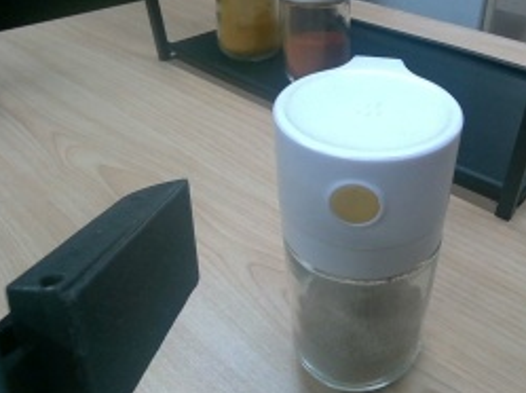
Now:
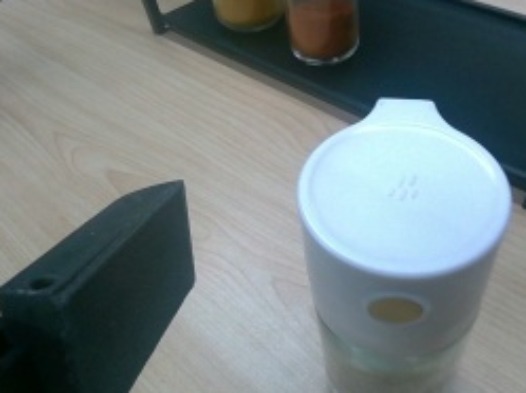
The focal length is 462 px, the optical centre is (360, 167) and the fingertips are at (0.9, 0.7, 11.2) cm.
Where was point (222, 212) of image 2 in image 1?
[206, 205]
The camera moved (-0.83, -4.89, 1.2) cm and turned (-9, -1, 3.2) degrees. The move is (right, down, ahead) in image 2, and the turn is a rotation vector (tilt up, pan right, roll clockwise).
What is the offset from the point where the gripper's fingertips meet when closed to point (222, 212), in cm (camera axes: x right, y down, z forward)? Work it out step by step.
In image 1: (206, 205)
Lens distortion: small
Corrected for the turn = (206, 205) rotated by (9, 1, -3.2) degrees = (216, 141)
Shift in y = 141 - 212 = -71 px
Pixels from centre = 141 - 167 = -26 px
Depth = (focal length * move down - pixels from centre * move ahead) / shift = (462 * (-4.89) - (-26) * 1.2) / (-71) = (-2259.18 - (-31.2)) / (-71) = -2227.98 / (-71) = 31.4 cm
Right of the camera = (x - centre x) * depth / focal length = (222 - 360) * 31.4 / 462 = -9.4 cm
Down from the camera = (y - centre y) * depth / focal length = (212 - 167) * 31.4 / 462 = 3.1 cm
Offset = (right, down, depth) - fingertips = (-9.4, 3.1, 31.4) - (0.9, 0.7, 11.2) = (-10.3, 2.4, 20.2) cm
Between the fingers? no
